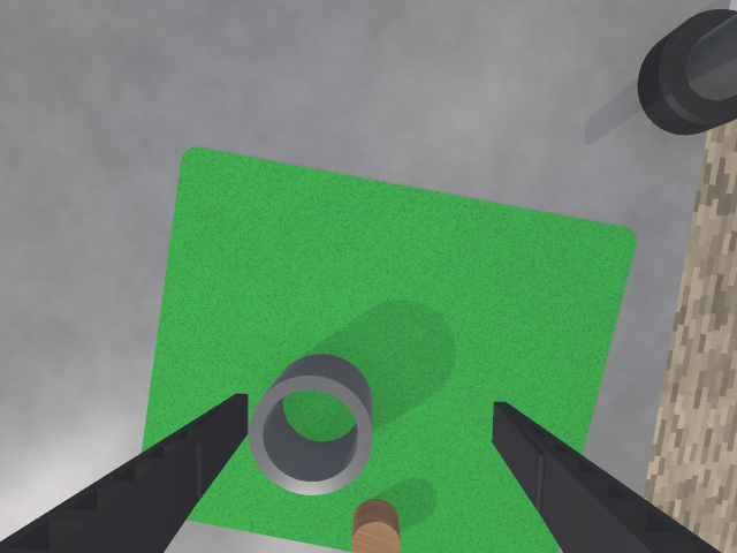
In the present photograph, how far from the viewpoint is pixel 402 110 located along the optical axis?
0.245 metres

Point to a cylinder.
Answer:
(375, 528)

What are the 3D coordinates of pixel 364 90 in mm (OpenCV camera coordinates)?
(-4, -166, 244)

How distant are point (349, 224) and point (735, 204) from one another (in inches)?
53.29

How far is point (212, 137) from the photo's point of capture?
24.9cm

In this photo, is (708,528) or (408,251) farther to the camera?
(708,528)

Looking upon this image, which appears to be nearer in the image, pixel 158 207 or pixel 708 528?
pixel 158 207

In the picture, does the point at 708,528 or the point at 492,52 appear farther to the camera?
the point at 708,528

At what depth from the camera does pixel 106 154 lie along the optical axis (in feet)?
0.826

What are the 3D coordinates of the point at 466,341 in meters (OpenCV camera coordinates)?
(0.093, 0.061, 0.257)

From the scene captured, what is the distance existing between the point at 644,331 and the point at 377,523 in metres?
0.302

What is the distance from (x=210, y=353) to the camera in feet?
0.859

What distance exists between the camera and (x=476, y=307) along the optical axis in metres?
0.255

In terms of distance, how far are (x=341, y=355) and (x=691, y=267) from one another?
1.250m

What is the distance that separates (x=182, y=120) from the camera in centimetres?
24.9

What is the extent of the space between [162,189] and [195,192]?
0.101 ft

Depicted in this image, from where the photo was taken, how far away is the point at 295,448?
247mm

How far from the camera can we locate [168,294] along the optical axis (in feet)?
0.849
